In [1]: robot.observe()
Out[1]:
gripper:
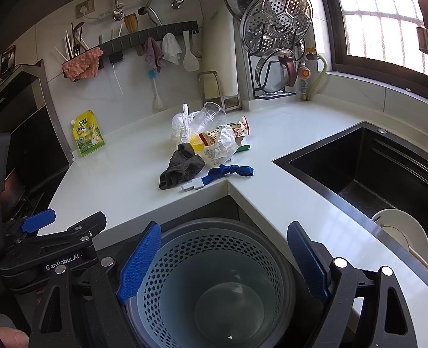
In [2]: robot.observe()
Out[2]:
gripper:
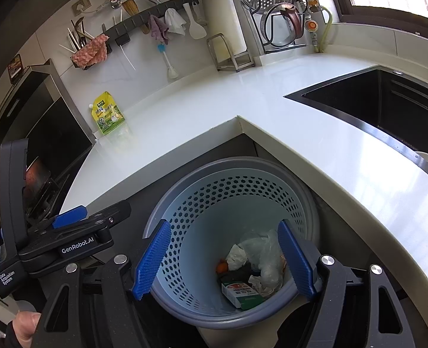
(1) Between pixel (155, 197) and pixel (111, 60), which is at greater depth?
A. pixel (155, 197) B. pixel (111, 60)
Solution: B.
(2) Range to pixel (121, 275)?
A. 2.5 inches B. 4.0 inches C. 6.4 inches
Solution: A.
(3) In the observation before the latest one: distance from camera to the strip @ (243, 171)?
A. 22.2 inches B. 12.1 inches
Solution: B.
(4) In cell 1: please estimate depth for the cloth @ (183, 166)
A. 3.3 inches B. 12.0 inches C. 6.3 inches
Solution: B.
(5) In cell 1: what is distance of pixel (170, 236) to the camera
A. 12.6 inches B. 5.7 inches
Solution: A.
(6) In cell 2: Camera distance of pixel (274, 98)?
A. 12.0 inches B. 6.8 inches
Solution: A.
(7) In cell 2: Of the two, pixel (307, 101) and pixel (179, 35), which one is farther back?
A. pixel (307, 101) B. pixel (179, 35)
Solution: B.
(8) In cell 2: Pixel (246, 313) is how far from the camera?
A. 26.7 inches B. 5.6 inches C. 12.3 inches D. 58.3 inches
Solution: B.
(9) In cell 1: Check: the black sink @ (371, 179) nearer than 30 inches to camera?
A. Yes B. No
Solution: A.
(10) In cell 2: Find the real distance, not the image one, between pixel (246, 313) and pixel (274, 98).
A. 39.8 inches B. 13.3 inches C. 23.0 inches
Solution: B.
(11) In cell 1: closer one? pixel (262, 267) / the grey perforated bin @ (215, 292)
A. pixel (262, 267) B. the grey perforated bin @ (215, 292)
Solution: A.
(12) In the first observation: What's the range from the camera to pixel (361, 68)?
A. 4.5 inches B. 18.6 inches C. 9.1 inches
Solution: B.
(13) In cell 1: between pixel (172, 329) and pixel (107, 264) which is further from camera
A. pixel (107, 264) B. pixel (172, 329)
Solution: B.
